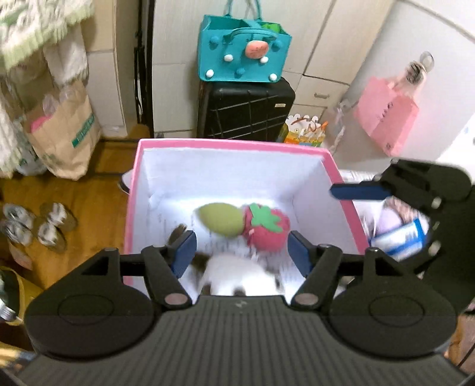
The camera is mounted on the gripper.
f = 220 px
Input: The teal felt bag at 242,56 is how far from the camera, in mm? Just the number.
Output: 626
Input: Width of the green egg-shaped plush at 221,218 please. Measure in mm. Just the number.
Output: 37
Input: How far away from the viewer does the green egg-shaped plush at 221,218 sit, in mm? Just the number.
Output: 249
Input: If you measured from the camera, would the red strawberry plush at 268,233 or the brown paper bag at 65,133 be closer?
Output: red strawberry plush
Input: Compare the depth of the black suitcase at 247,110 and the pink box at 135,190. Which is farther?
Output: black suitcase
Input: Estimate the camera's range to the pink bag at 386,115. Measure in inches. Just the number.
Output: 31.1
